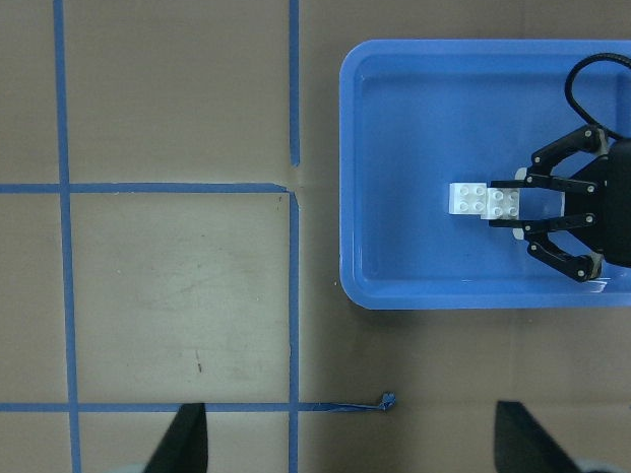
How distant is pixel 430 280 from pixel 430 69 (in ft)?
0.72

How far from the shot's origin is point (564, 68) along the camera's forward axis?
0.48 meters

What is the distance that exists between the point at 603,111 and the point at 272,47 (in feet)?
1.15

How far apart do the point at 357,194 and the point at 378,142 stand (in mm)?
58

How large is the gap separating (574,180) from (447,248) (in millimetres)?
147

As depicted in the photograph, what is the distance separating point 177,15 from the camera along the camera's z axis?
48.2 centimetres

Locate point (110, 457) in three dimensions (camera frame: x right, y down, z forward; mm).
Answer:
(-227, 245, 521)

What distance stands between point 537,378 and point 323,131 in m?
0.36

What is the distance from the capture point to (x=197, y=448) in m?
0.13

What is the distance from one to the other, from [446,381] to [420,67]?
33.6 centimetres

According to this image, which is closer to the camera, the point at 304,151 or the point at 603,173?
the point at 603,173

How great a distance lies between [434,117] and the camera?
1.615 ft

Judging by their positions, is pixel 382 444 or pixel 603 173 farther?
pixel 382 444

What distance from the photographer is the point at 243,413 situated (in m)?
0.52

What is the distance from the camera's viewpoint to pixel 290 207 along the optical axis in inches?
19.67

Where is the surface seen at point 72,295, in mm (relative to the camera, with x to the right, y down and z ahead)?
(-260, 64, 505)

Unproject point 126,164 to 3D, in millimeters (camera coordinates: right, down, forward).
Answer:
(-198, -75, 494)

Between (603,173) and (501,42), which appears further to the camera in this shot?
(501,42)

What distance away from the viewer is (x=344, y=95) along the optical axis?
46.0 cm

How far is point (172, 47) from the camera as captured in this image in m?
0.48

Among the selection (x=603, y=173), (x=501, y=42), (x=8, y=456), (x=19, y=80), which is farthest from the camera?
(x=8, y=456)

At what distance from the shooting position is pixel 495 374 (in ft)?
1.70

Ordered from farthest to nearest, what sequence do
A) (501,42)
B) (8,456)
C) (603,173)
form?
(8,456) > (501,42) > (603,173)
